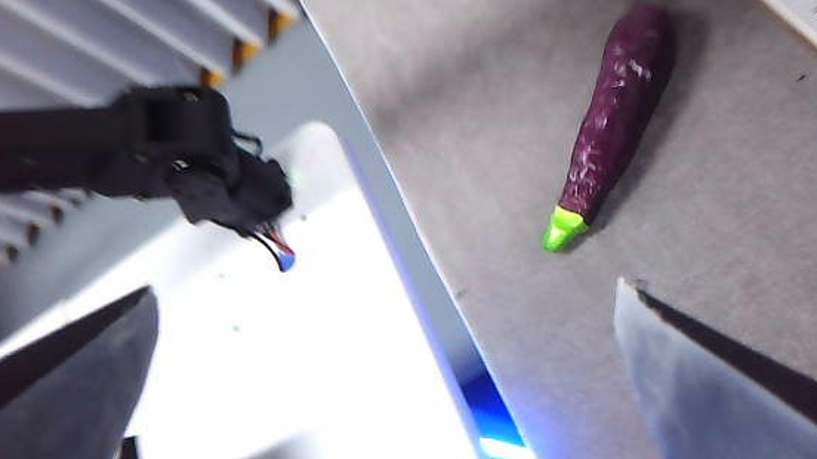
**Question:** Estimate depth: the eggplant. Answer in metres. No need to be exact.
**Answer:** 0.41 meters

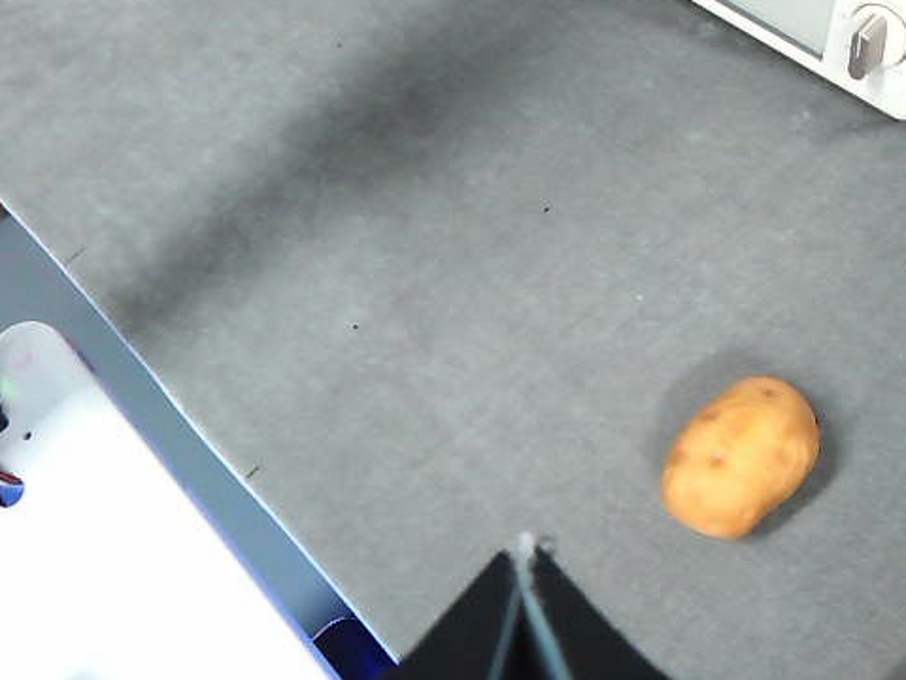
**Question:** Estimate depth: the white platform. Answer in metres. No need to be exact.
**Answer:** 0.50 meters

